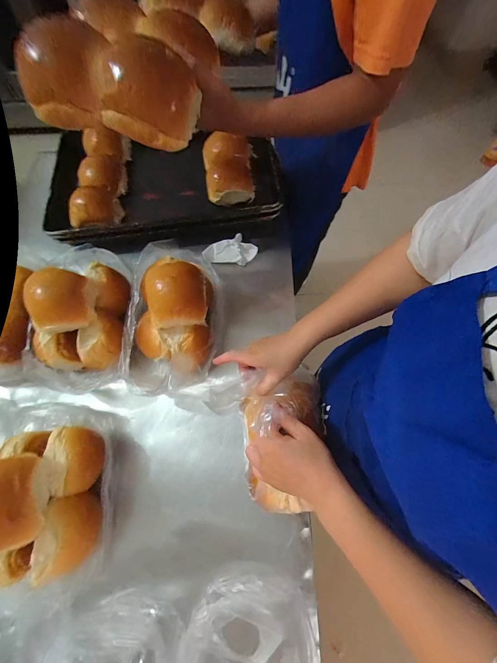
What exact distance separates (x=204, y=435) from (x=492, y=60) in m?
2.781

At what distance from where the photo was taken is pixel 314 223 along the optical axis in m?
0.888

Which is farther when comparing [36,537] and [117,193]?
[117,193]

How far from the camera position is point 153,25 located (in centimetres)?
40.5

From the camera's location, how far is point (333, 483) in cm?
31.0

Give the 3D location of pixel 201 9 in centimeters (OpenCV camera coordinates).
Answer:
(-11.2, -76.8, 65.9)

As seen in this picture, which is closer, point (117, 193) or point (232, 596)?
point (232, 596)

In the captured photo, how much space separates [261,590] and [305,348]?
1.332ft

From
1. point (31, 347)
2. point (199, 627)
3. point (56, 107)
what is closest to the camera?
point (56, 107)

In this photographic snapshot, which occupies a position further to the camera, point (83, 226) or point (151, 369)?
point (83, 226)

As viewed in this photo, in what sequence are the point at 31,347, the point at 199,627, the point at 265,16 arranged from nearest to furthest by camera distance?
1. the point at 199,627
2. the point at 31,347
3. the point at 265,16

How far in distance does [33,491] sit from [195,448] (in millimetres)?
266

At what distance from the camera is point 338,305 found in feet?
1.341

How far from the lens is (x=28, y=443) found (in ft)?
1.617

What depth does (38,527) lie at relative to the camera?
0.418 m

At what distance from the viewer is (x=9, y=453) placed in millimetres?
471

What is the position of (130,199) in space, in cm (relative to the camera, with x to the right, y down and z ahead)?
(-31.0, -34.7, 72.7)

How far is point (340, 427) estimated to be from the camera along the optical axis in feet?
1.344

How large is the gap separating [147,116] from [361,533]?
544mm

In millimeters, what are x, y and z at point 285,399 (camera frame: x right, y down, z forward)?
(57, 104, 425)

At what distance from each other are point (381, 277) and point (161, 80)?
0.379 meters

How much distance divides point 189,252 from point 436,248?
524 millimetres

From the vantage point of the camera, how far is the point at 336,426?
16.57 inches
